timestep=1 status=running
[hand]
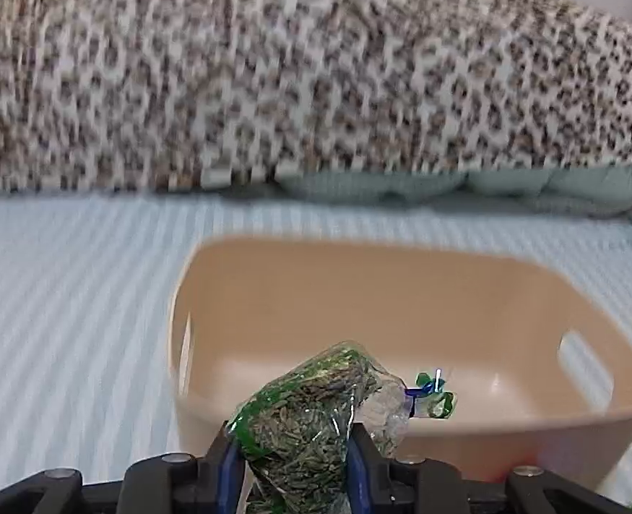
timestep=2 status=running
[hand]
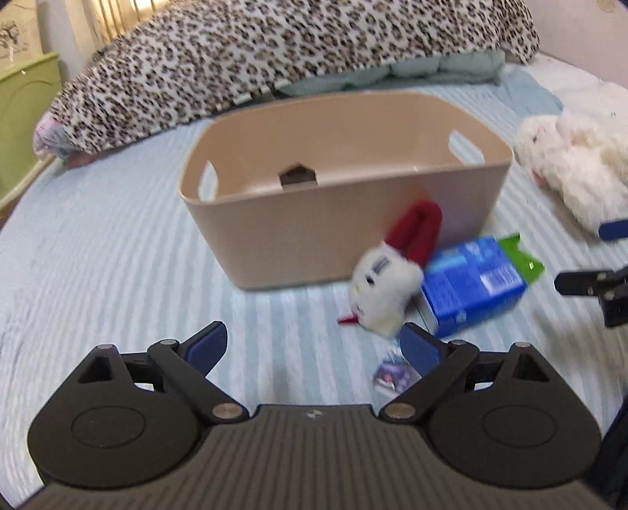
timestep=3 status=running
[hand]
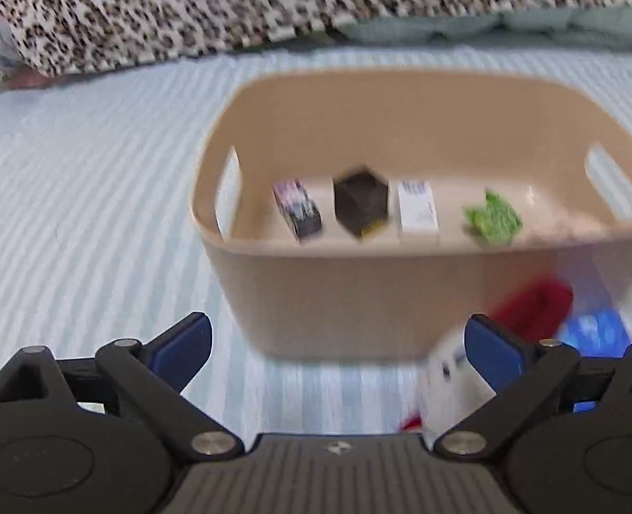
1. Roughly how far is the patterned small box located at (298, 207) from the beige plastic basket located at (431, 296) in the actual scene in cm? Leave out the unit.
17.0
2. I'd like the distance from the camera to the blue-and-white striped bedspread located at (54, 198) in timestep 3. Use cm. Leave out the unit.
41.1
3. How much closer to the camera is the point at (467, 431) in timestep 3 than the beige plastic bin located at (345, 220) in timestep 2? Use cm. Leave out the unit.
14.9
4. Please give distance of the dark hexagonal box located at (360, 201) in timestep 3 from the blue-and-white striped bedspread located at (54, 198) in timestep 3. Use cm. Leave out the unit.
34.1
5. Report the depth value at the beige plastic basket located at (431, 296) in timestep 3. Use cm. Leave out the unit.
20.3
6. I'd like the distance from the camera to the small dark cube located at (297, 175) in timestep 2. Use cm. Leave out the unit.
33.4
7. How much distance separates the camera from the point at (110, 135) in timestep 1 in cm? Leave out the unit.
68.4
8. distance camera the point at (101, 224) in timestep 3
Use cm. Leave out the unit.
37.6
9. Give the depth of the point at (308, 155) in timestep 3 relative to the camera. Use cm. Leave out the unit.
36.6
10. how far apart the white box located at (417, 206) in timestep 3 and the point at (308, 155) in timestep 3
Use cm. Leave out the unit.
10.5
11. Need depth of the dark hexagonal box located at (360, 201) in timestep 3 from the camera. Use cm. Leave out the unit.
32.5
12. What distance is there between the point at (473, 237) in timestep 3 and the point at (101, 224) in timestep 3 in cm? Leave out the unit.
34.0
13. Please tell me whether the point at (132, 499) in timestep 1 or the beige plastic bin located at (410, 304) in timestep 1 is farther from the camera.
beige plastic bin located at (410, 304) in timestep 1
